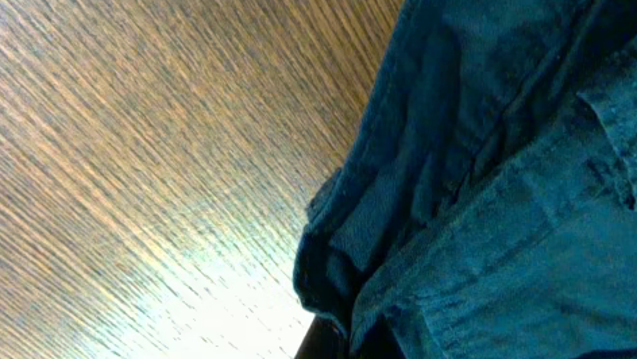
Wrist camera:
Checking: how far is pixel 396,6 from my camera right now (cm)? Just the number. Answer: 10.0
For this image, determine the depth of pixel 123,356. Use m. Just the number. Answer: 0.132
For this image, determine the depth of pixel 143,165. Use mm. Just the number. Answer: 110
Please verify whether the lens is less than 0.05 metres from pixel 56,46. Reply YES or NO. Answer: NO.
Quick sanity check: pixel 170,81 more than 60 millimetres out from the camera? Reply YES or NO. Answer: YES.
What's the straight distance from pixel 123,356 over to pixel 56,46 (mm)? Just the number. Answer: 87
